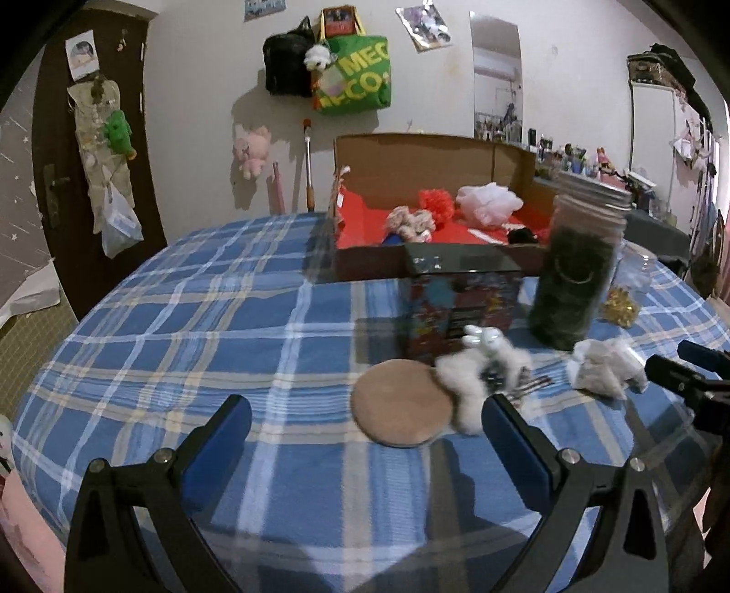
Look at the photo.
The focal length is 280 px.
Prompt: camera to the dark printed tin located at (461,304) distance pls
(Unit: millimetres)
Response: 148

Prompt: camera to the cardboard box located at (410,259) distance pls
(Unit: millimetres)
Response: 152

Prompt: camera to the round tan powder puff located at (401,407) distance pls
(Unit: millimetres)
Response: 138

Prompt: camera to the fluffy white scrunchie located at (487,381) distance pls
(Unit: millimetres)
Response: 139

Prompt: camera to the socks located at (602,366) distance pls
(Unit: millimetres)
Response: 137

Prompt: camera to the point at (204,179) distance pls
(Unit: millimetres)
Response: 1178

